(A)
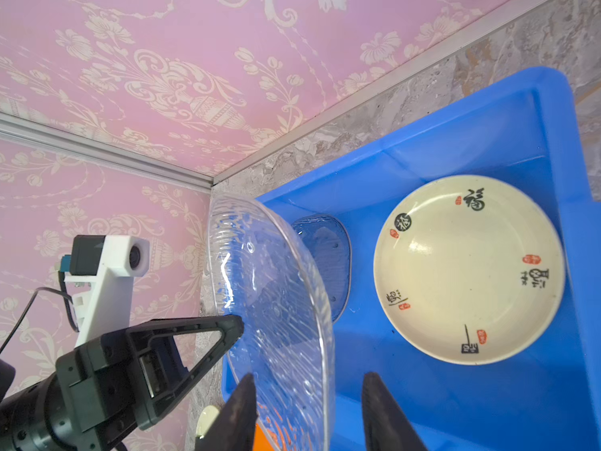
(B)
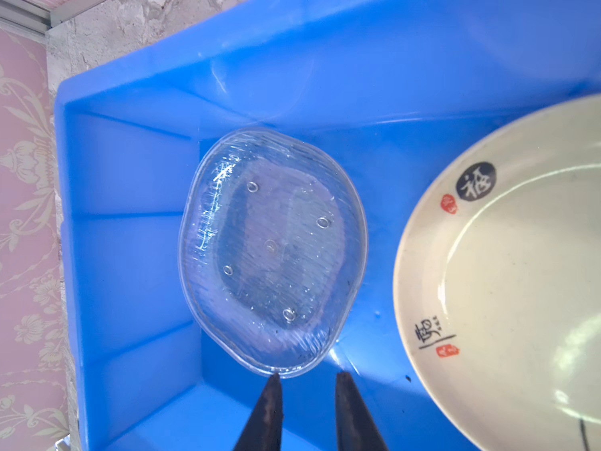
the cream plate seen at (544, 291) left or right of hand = Right.
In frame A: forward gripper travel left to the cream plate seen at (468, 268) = 5.3 inches.
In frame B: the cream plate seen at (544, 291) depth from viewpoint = 4.7 inches.
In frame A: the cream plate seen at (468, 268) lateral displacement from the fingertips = 5.6 inches to the right.
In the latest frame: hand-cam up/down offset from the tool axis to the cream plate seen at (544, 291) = 0.5 inches up.
